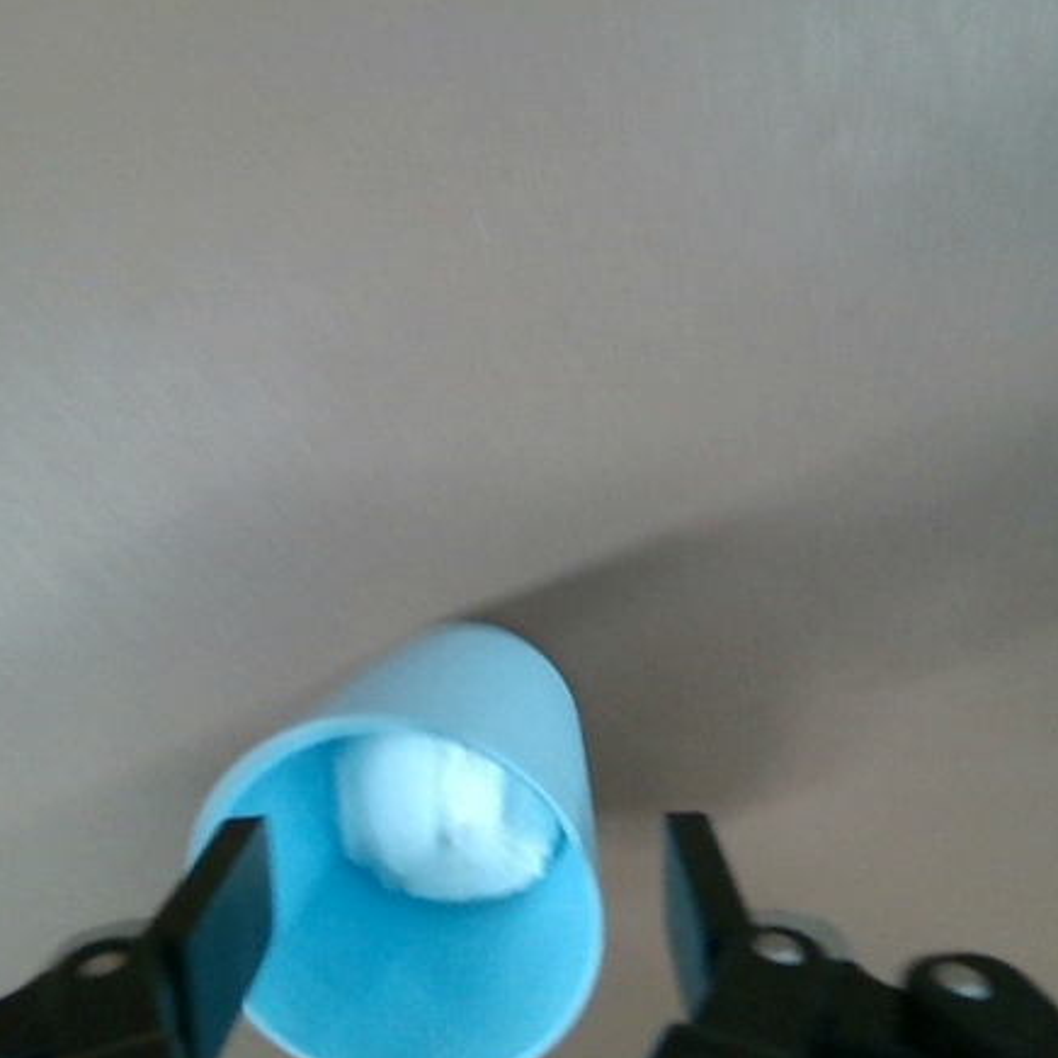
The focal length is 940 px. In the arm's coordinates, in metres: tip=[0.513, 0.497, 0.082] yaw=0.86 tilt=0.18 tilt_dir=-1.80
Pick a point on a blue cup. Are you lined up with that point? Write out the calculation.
Blue cup: at (387, 983)
Going straight down, the gripper lands at: (530, 683)
Gap right in the picture: about -0.022 m
Gap up in the picture: about -0.044 m
Picture right, in the arm's axes = (cos(yaw), sin(yaw)) = (cos(0.86), sin(0.86)) = (0.652, 0.758)
Picture up, in the arm's axes = (-sin(yaw), cos(yaw)) = (-0.758, 0.652)
Move = gap right * picture right + gap up * picture up = -0.022 * (0.652, 0.758) + (-0.044) * (-0.758, 0.652) = (0.019, -0.045) m
Target = tip + move = (0.513, 0.497) + (0.019, -0.045) = (0.532, 0.452) m
Distance to move = sqrt(0.019^2 + (-0.045)^2) = 0.049 m
Lined up (within 0.02 m)? 0.049 >= 0.02, so no
